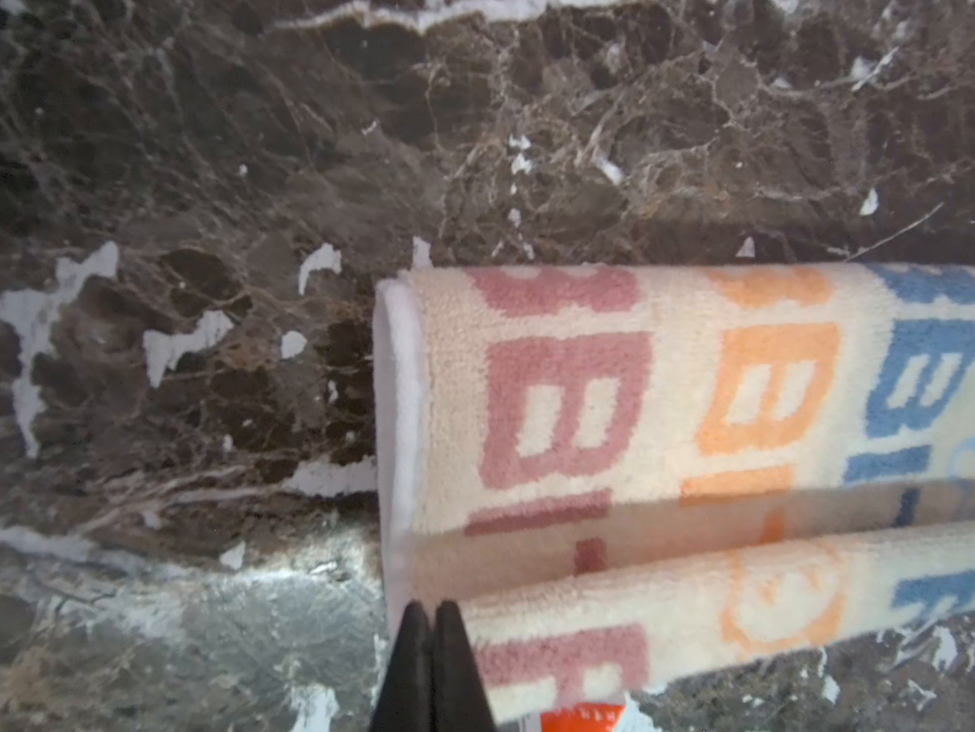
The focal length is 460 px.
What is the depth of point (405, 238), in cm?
11.3
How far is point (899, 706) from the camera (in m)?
0.208
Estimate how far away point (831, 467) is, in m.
0.143
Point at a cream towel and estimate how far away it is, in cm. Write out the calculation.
Location: (630, 423)
Edges: (738, 267), (745, 660)
Size in the image = √((745 − 738)² + (660 − 267)²) = 393 px
Physical size ≈ 9.5 cm
Depth = focal length × physical size ÷ size in the image = 460 × 9.5 ÷ 393 = 11.1 cm
